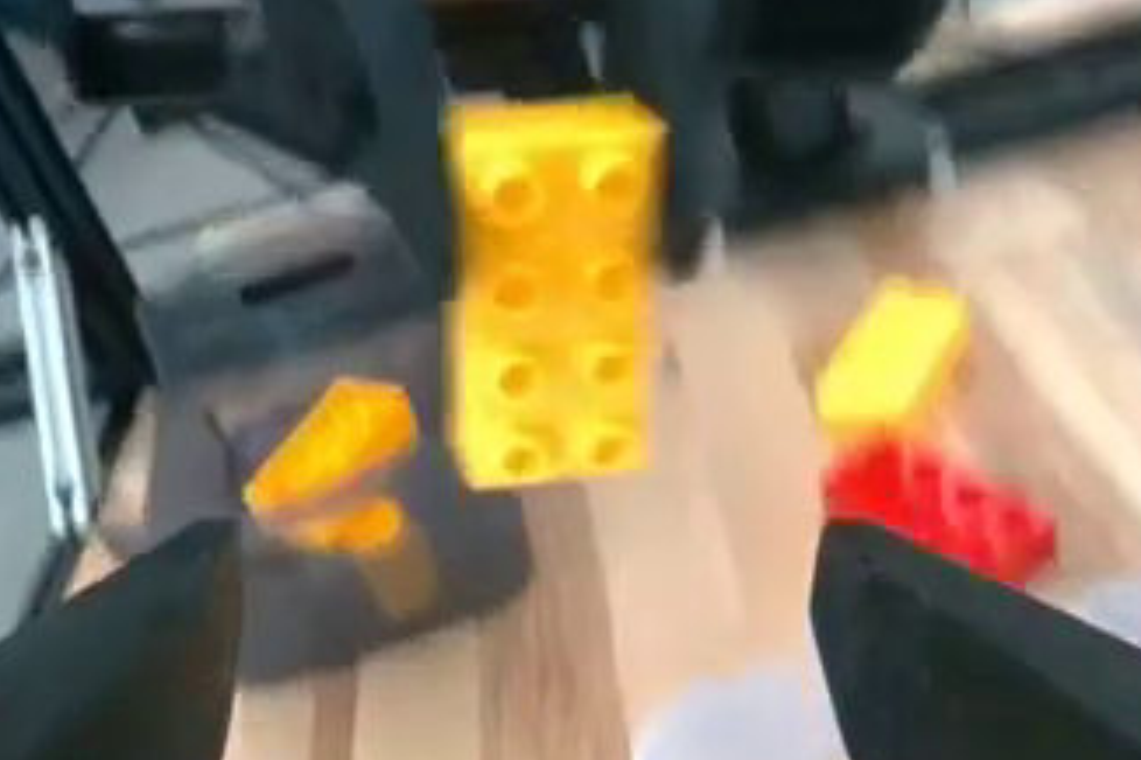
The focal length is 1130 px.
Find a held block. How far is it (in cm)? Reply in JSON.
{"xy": [554, 288], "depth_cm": 18.1}
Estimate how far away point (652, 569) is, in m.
0.39
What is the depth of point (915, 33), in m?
0.24
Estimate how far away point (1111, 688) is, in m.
0.07
